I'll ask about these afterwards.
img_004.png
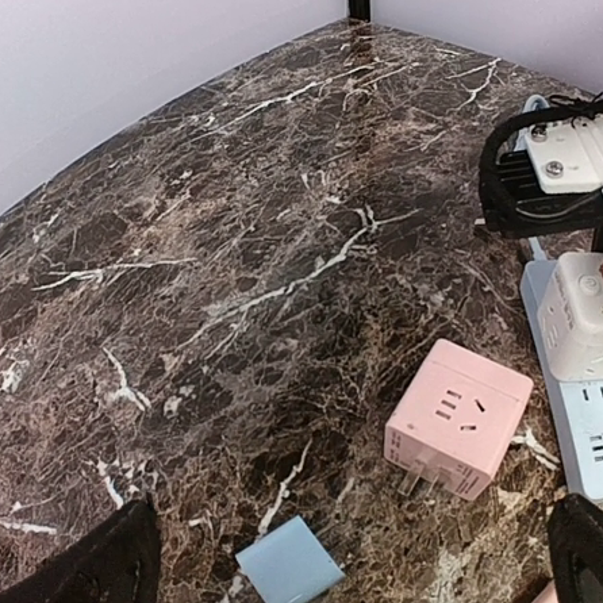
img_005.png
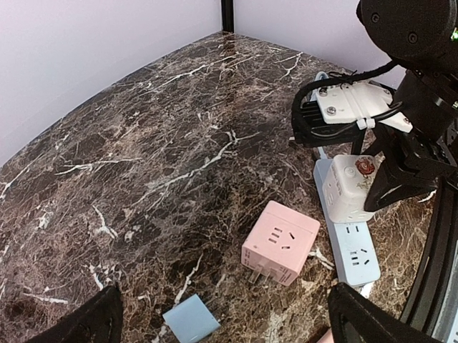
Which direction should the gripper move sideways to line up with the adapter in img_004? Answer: Right.
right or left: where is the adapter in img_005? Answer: Right.
